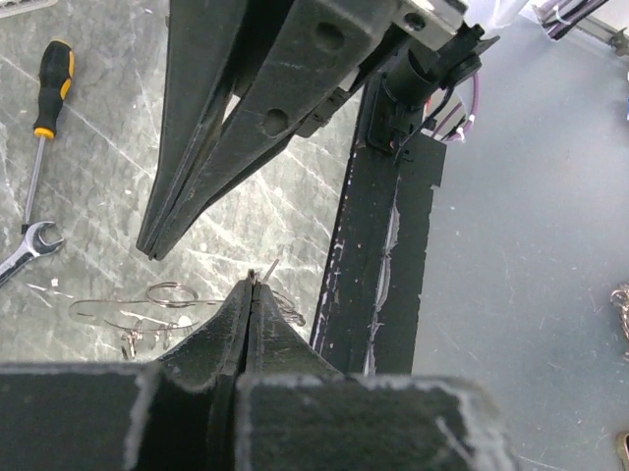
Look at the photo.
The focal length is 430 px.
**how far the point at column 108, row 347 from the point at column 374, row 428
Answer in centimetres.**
40.1 cm

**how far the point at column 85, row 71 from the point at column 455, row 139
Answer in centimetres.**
46.5 cm

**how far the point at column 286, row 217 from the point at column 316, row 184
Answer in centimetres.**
5.7 cm

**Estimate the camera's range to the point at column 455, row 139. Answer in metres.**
0.593 m

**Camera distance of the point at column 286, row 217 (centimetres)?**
47.3 cm

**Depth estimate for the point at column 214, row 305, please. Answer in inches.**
16.5 in

